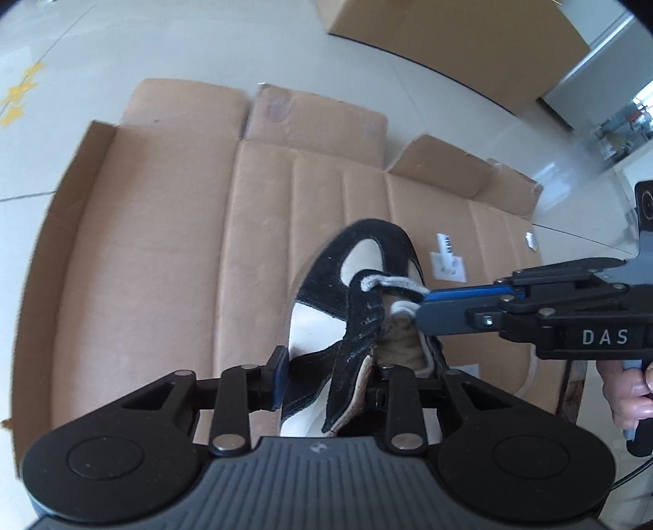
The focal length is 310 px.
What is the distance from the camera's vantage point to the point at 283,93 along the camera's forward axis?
0.259 m

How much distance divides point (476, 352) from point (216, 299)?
0.250 m

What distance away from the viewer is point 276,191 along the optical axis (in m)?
0.253

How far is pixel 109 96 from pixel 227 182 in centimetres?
19.9

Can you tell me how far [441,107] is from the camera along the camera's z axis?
432 mm

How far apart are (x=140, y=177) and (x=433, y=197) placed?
301 mm

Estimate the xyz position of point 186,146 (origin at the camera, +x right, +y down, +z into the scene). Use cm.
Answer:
(-11.8, -12.1, 23.5)

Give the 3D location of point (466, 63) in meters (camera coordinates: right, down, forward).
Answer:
(0.312, -0.456, 0.457)

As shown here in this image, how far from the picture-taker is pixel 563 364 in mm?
331

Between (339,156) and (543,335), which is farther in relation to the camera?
(339,156)

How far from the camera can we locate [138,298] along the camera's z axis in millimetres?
187

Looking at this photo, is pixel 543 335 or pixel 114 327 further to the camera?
pixel 114 327

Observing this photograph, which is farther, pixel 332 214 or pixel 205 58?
pixel 205 58

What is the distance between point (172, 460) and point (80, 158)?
24.3 cm

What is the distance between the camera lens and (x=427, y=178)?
31.4 cm

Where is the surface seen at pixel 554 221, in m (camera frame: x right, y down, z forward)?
(0.471, -0.118, 0.461)

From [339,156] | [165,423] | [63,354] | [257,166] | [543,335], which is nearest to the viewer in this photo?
[165,423]

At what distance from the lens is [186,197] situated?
0.223 meters

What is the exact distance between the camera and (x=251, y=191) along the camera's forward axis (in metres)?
0.245

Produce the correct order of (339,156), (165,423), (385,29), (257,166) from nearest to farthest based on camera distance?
(165,423) < (257,166) < (339,156) < (385,29)

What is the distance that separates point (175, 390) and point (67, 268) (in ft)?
0.582

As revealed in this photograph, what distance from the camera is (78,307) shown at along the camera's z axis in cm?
16.8

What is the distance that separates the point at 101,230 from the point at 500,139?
0.664 meters
